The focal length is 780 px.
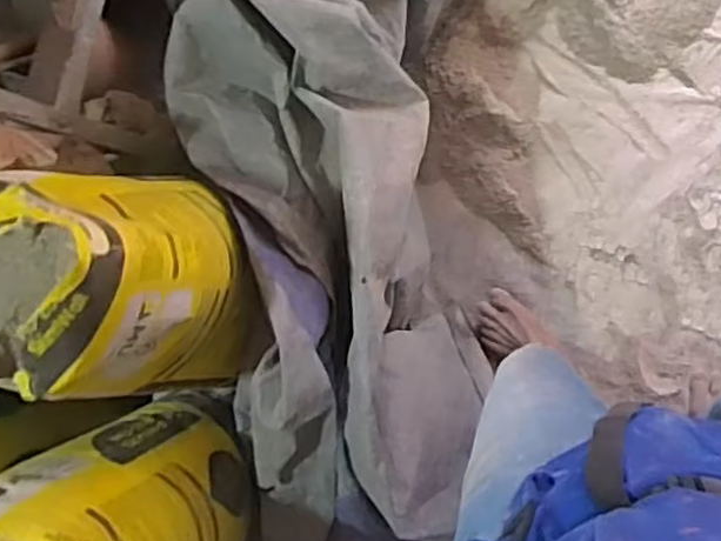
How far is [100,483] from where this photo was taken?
1039mm

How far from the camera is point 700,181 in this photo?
48.54 inches

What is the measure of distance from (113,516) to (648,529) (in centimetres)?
76.0

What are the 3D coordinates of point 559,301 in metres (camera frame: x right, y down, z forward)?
(0.348, 0.053, 1.317)

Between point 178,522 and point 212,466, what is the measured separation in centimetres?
16.8

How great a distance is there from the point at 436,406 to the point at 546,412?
426mm

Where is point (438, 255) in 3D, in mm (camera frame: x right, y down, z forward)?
(147, -28, 1399)

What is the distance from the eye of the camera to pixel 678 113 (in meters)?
1.240

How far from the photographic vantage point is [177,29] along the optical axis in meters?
1.184

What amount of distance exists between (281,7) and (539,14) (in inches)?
19.88

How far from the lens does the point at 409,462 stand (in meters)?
1.145

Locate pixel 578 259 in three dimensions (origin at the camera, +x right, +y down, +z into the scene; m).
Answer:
(0.379, -0.020, 1.305)

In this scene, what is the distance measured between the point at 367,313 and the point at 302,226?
0.549ft

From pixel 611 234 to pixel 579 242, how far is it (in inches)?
2.19

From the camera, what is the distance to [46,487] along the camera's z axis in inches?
39.87

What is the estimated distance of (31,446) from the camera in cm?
122.4

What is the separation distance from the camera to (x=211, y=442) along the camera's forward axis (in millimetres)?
1255

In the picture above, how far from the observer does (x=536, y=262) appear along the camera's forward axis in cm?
132.8
